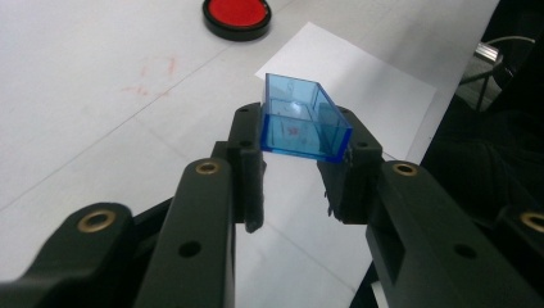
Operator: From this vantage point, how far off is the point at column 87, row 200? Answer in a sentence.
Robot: The depth of the point at column 87, row 200 is 176 millimeters.
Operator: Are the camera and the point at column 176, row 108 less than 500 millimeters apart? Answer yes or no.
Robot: yes
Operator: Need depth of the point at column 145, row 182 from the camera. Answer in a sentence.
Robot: The photo places the point at column 145, row 182 at a depth of 188 millimeters.
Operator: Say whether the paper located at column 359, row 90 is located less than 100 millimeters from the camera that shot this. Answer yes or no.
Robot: no
